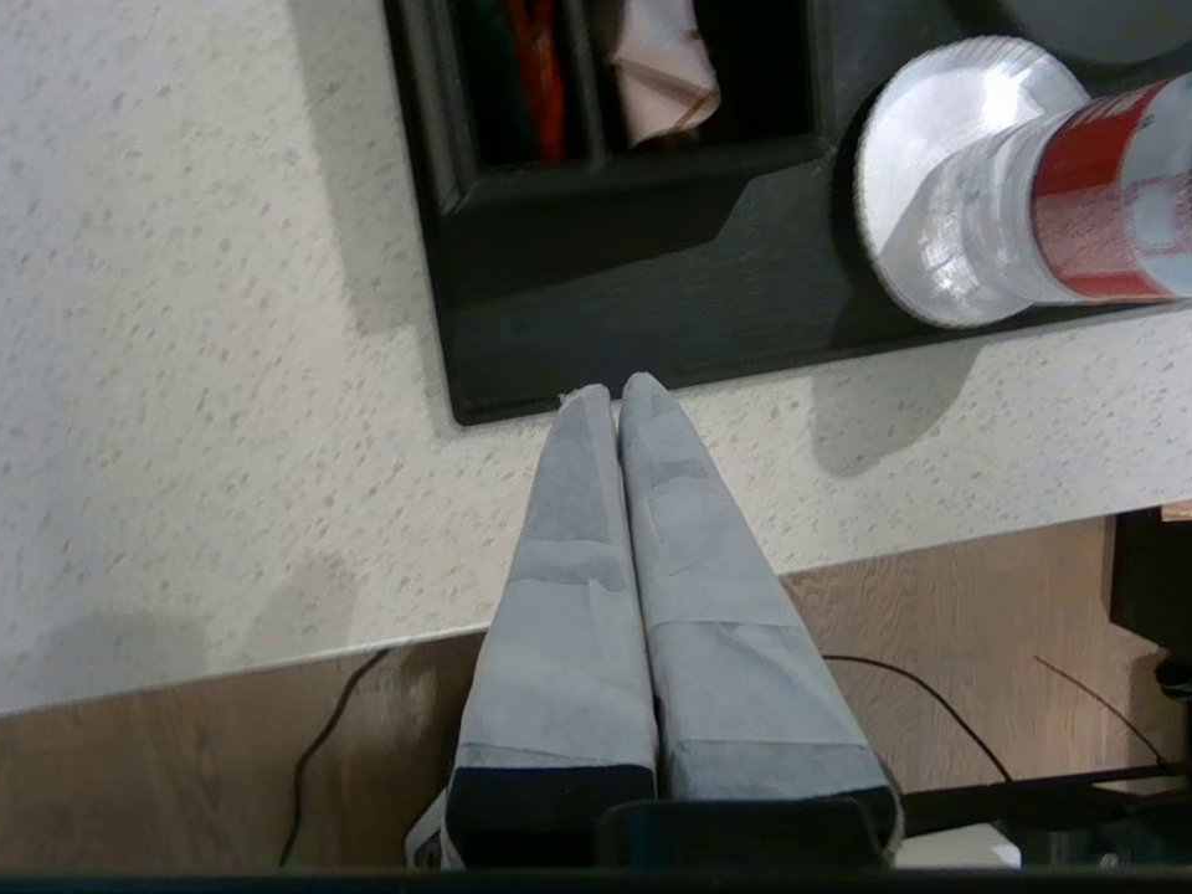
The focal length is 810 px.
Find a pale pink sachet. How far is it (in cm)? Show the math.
Pixel: (664, 75)
Edges: (617, 76), (706, 53)
Span in the image = sqrt((706 - 617)^2 + (76 - 53)^2) = 92 px
True span ≈ 2.6 cm
Distance = focal length * true span / span in the image = 810 * 2.6 / 92 = 22.9 cm
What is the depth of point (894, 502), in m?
0.349
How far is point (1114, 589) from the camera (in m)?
1.269
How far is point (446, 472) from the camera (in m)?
0.307
